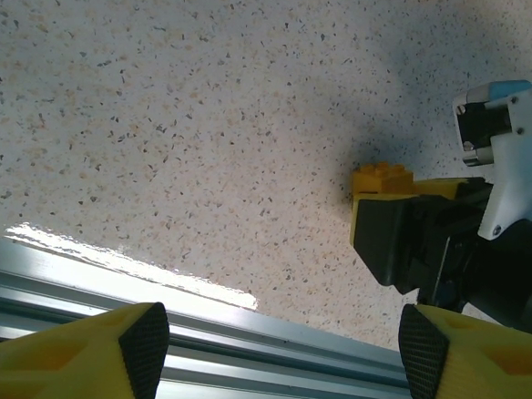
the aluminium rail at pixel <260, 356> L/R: left
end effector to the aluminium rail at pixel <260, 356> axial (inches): 4.8
